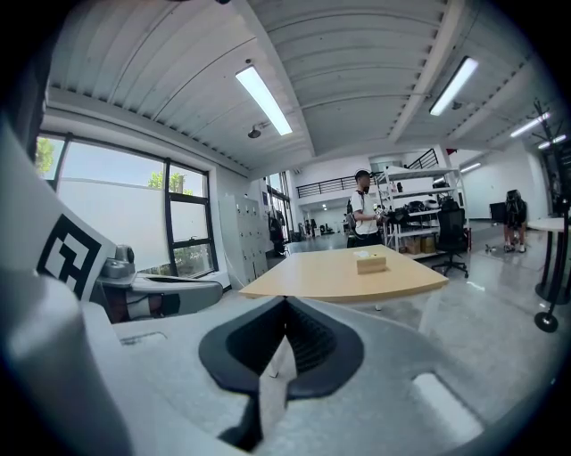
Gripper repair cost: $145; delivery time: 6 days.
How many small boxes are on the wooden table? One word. One
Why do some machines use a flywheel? A flywheel stores rotational energy and helps keep the machine's speed steady.
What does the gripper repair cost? $145
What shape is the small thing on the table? Rectangular, like a box
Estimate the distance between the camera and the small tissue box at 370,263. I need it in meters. Seen from the camera, the small tissue box at 370,263 lies at a depth of 0.61 m.
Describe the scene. A wide, fisheye view shows a bright indoor workspace with a wooden-topped table in the middle and a small box on it. A person in a white top stands behind the table near some shelves, and large dark-framed windows are on the left. Part of a pale robot or gripper fills the foreground.
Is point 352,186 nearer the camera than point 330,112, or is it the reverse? Comparing point 352,186 with point 330,112, the nearer to the camera is point 330,112.
